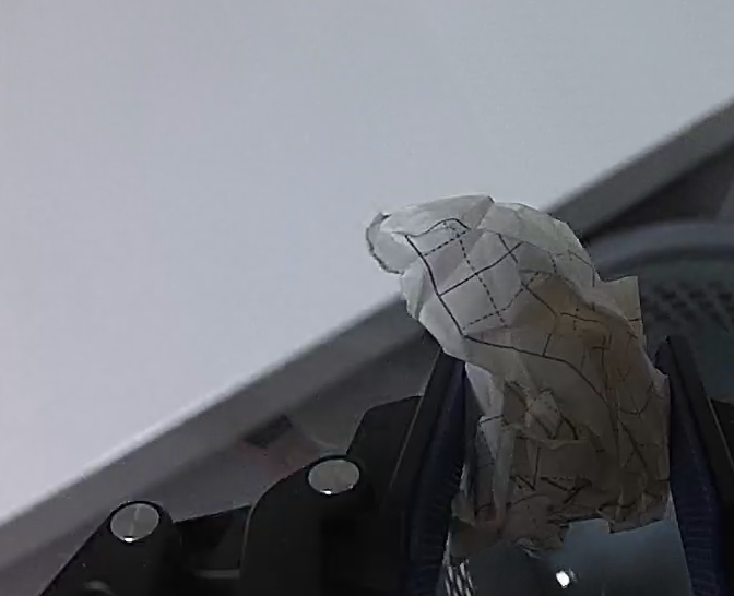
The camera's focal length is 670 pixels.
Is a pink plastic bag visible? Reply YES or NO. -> NO
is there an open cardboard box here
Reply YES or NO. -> NO
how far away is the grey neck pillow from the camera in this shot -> There isn't a grey neck pillow in this view.
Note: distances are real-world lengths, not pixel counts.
Now find how far the spot at column 397, row 442 is from the spot at column 452, row 403. -> 1.2 cm
how far away is the crumpled paper wrapper from the camera in this shot -> 10.0 cm
Estimate, in the real 3D scene, the distance from the spot at column 306, row 489 to the spot at column 329, row 151. -> 17.2 cm
